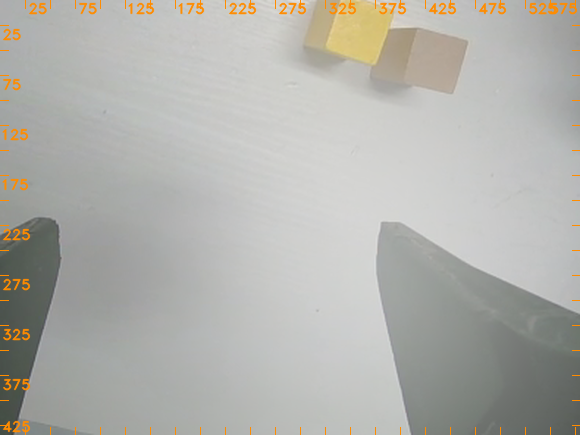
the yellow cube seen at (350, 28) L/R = right
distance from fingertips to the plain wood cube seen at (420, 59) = 6 in
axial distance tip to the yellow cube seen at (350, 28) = 5 in
